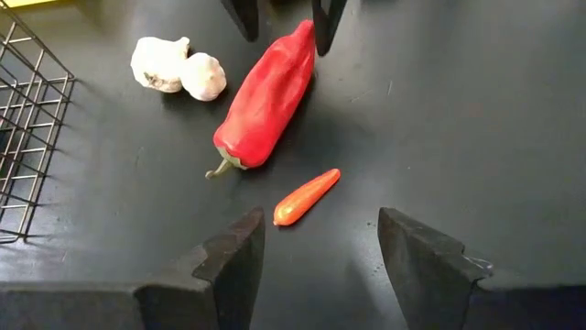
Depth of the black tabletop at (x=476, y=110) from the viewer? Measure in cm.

21.5

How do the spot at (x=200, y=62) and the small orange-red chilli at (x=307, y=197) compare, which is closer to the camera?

small orange-red chilli at (x=307, y=197)

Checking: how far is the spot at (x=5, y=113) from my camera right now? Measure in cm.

27.8

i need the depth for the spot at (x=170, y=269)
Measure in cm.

6.2

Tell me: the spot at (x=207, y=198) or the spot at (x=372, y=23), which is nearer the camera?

spot at (x=207, y=198)

